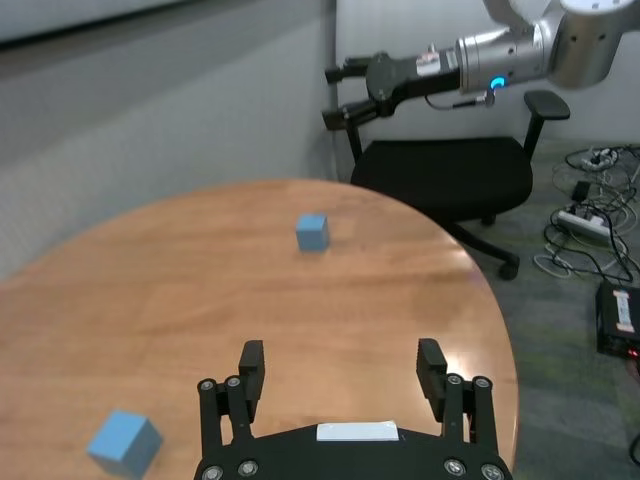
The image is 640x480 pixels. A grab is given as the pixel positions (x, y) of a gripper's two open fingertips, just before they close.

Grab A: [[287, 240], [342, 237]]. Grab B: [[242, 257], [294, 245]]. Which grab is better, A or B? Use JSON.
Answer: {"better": "A", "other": "misses"}

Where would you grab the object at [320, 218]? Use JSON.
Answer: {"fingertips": [[292, 239], [337, 239]]}

